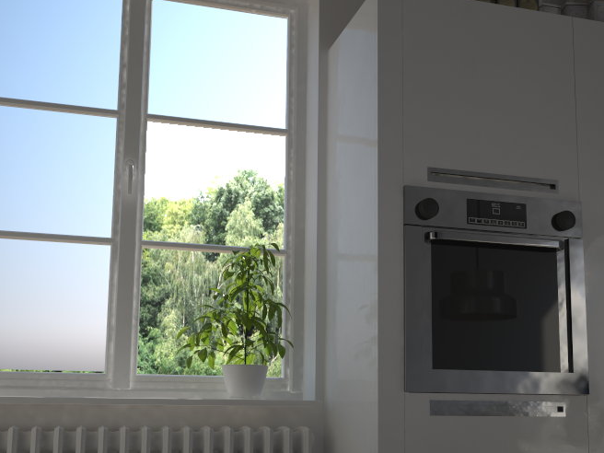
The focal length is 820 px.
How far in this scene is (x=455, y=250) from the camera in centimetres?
245

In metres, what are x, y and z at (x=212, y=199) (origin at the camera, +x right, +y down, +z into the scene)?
(-1.34, -0.40, 12.28)

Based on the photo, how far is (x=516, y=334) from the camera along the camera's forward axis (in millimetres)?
2445

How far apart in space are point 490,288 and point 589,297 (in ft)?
1.15

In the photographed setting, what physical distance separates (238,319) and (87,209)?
0.65 m

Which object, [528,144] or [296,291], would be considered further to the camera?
[296,291]

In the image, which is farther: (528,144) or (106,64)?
(106,64)

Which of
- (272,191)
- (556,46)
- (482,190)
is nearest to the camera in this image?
(482,190)

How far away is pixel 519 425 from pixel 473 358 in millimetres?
246

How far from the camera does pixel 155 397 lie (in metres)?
2.76

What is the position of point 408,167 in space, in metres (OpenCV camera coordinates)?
(0.32, -0.18, 2.46)

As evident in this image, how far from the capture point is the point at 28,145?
2862mm

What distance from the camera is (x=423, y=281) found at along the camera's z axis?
240 centimetres

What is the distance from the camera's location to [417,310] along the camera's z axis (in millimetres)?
2359

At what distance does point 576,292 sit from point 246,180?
10250 mm

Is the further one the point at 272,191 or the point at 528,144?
the point at 272,191

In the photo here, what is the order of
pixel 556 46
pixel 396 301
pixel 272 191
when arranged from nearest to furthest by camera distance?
pixel 396 301 → pixel 556 46 → pixel 272 191

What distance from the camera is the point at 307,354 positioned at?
2.88m

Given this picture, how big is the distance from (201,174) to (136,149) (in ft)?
30.9

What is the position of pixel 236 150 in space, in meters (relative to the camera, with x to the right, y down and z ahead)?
(-1.00, -1.15, 12.61)

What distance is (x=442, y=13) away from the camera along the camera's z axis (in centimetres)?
261

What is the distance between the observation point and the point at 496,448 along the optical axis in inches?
92.5

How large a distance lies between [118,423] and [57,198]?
82 cm
